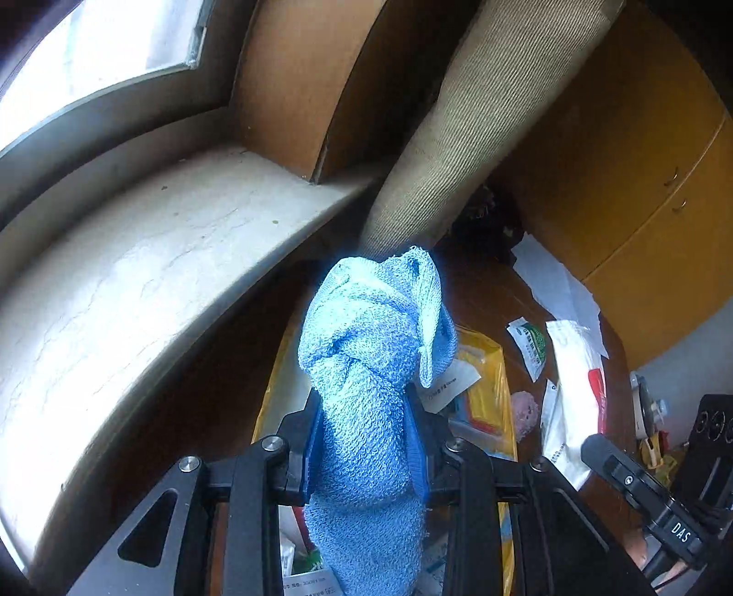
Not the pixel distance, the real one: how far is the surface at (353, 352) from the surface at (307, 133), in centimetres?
14.5 centimetres
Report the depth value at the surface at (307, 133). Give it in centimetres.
15.3 centimetres
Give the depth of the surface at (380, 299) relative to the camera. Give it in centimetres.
11.6 centimetres
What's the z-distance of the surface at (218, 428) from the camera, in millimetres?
161 millimetres
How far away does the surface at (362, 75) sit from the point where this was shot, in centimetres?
12.2 centimetres
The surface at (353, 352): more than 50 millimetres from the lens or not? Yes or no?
Yes
